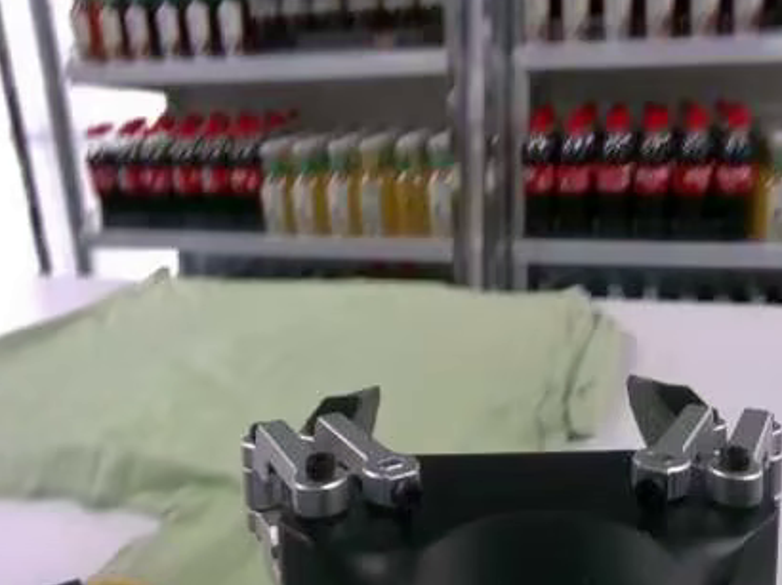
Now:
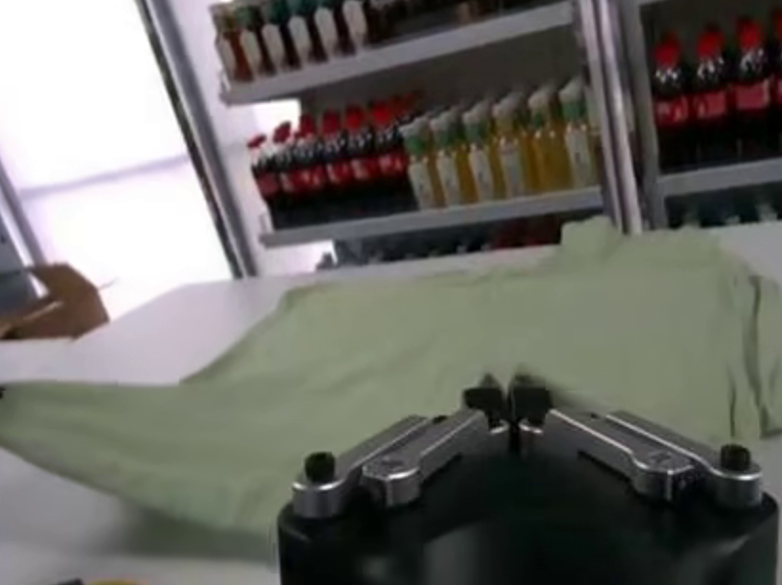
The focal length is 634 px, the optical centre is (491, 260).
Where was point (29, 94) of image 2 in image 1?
out of view
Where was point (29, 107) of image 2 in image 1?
out of view
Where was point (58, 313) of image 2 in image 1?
out of view
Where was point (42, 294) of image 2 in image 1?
out of view
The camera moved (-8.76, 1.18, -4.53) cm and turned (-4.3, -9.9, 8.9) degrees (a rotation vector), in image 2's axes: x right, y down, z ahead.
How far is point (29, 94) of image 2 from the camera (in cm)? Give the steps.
In image 1: out of view, so can't triangulate
Depth by eye ~ 256.2 cm
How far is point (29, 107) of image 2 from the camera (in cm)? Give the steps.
In image 1: out of view, so can't triangulate
Depth by eye ~ 258.8 cm
